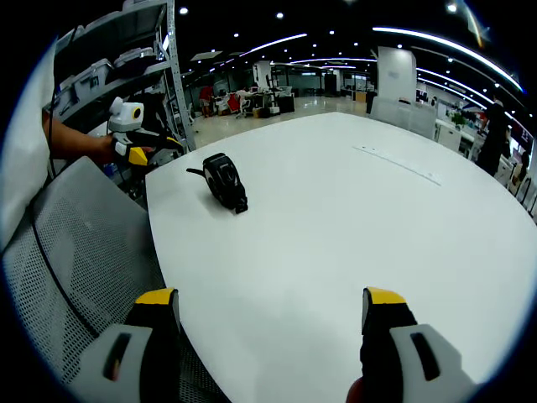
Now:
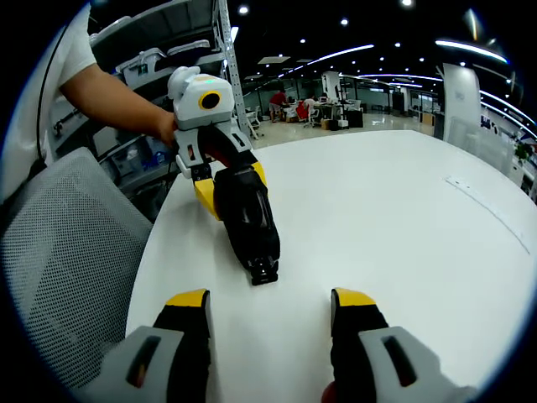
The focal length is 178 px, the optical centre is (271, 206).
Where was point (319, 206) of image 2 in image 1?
[262, 175]
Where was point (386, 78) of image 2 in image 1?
[318, 62]
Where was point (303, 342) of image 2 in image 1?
[271, 232]
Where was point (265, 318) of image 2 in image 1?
[249, 228]
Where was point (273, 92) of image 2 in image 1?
[202, 88]
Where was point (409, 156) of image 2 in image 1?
[326, 135]
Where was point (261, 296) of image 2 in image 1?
[243, 220]
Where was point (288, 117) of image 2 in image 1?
[220, 110]
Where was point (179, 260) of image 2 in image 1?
[184, 221]
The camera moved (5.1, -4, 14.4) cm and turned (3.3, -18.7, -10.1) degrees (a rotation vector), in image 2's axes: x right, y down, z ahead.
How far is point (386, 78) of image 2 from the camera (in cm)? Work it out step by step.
Same point in image 1: (318, 62)
Lens distortion: too large to triangulate
Depth by eye ≈ 406.7 cm
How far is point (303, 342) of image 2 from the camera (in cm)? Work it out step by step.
Same point in image 1: (271, 232)
Lens distortion: too large to triangulate
Depth by eye ≈ 10.0 cm
